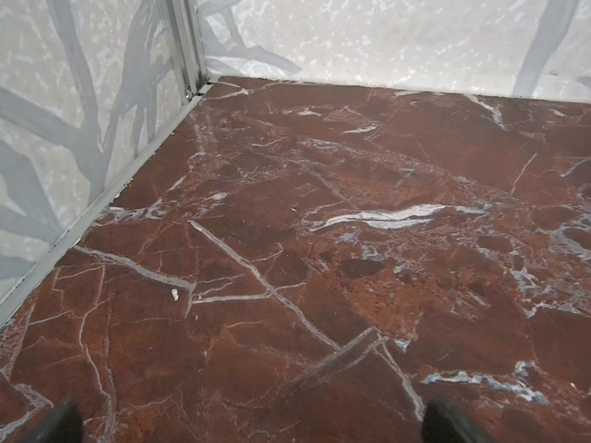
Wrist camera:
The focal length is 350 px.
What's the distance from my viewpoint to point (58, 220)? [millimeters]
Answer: 316 millimeters.
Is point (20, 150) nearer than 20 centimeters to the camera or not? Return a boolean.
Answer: False
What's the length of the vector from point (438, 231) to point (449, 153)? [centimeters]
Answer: 9 centimeters.
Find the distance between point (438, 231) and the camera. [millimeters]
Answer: 256 millimeters.
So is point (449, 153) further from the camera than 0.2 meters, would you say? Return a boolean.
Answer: True
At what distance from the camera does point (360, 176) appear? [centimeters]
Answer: 30 centimeters.
